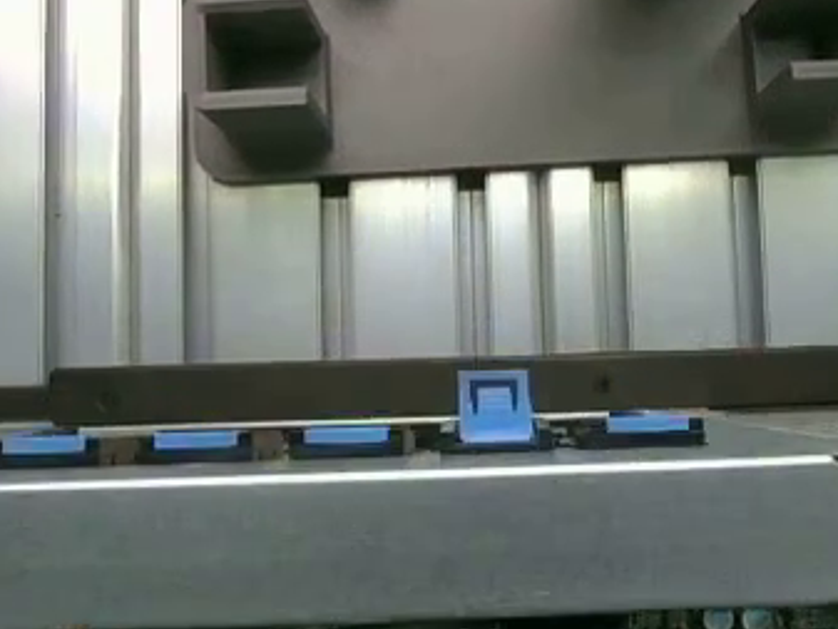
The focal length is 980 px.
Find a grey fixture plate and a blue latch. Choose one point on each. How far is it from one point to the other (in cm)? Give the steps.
Grey fixture plate: pixel (513, 48), depth ~ 28.6 cm
Blue latch: pixel (496, 396), depth ~ 15.3 cm
Gap across the image ~ 8.9 cm
Depth gap = 28.6 - 15.3 = 13.3 cm
Distance = sqrt(gap across the image**2 + depth gap**2) = sqrt(8.9**2 + 13.3**2) = 16.0 cm
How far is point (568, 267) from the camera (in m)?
0.28
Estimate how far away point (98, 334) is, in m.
0.28
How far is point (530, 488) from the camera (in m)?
0.11
